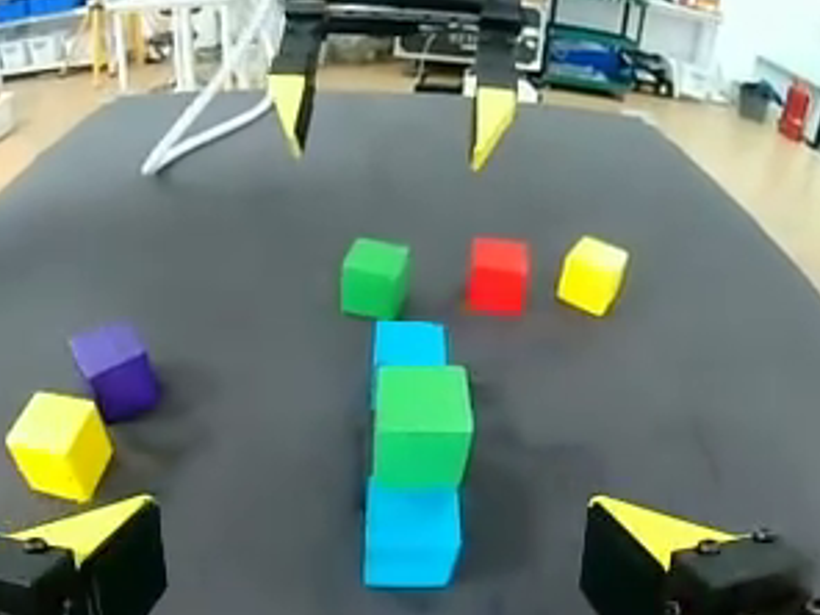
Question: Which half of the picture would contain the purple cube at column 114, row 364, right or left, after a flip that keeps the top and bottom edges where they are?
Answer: Right.

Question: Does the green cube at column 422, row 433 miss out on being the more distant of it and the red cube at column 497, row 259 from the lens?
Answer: Yes.

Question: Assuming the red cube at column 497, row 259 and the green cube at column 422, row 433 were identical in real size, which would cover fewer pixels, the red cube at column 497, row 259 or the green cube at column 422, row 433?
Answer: The red cube.

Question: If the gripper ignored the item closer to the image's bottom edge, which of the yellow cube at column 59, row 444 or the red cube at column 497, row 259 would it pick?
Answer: The red cube.

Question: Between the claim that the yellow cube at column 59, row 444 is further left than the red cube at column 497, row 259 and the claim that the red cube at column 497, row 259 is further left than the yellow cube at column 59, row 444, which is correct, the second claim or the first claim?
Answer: The first claim.

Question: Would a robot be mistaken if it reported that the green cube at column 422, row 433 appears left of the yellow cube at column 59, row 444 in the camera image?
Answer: Yes.

